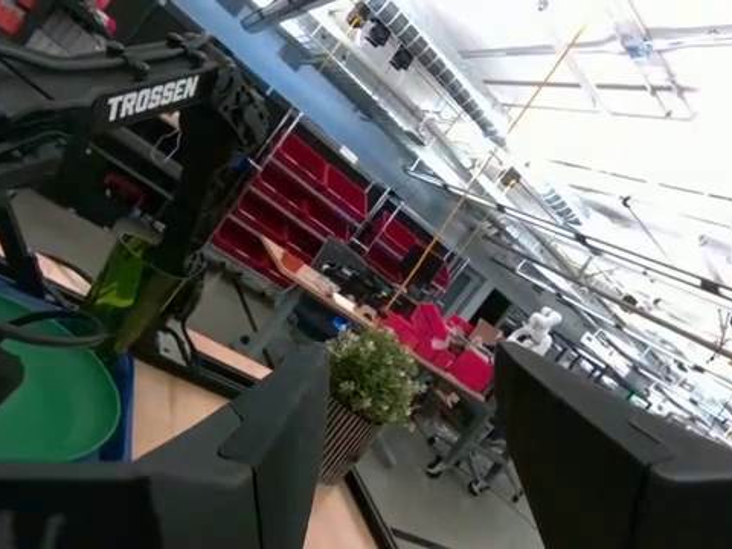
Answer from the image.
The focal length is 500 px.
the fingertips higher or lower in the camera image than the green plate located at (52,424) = Higher.
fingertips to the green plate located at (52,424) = 285 millimeters to the left, then 219 millimeters down, then 263 millimeters forward.
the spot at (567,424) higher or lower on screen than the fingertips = Lower.
